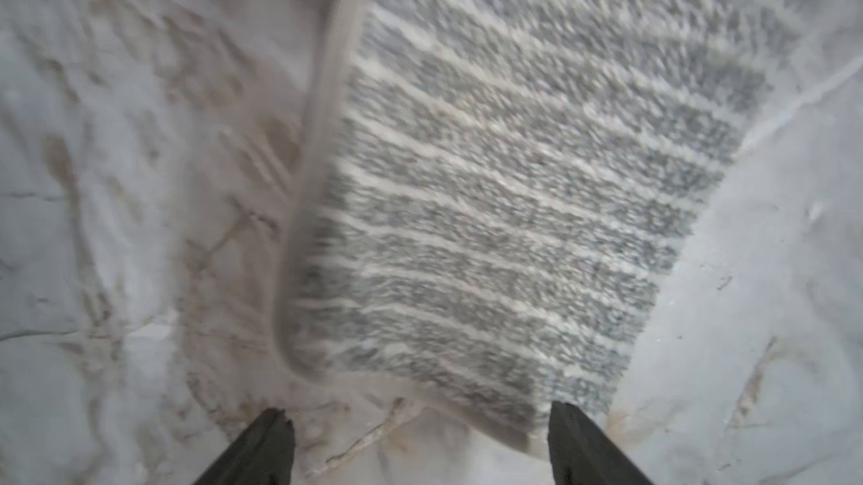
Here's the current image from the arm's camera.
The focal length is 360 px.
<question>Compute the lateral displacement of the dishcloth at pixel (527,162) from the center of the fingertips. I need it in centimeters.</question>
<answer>Looks like 3.1 cm right.</answer>
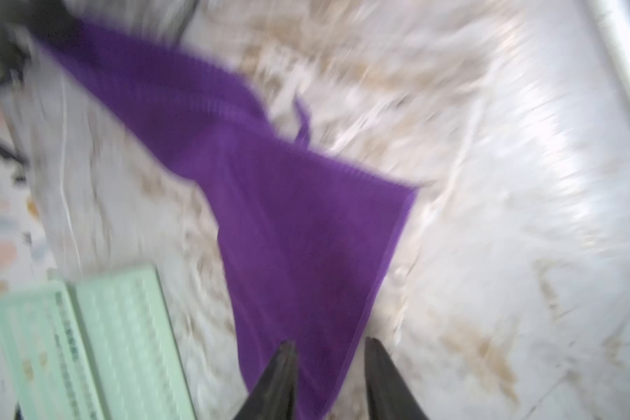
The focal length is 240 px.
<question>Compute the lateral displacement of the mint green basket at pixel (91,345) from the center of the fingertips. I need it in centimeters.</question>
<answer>Looks like 22.8 cm left.</answer>
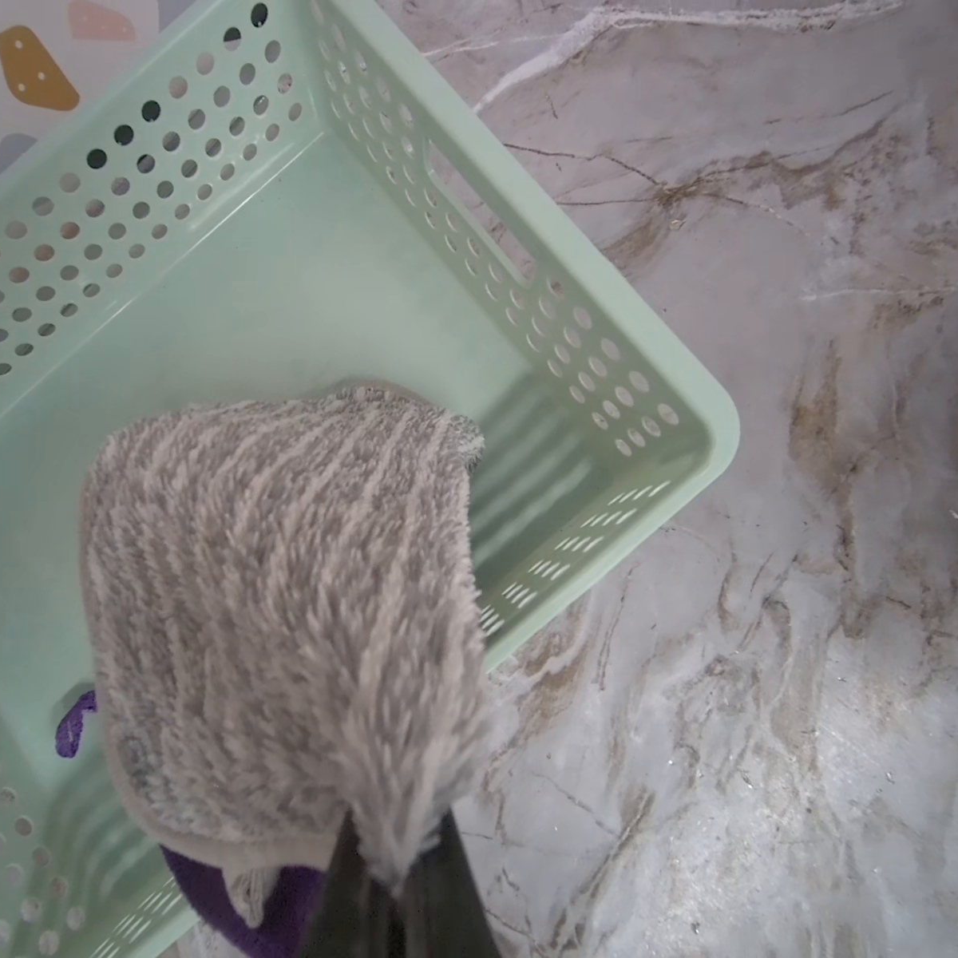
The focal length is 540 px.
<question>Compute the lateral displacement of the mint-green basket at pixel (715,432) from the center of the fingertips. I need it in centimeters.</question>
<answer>Looks like 10.0 cm right.</answer>
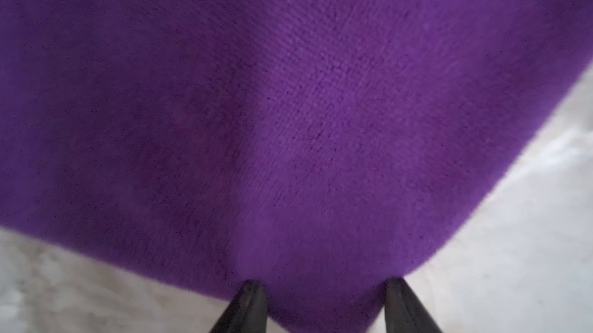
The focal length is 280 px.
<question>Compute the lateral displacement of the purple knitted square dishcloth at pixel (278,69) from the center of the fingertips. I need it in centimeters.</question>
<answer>Looks like 1.3 cm left.</answer>
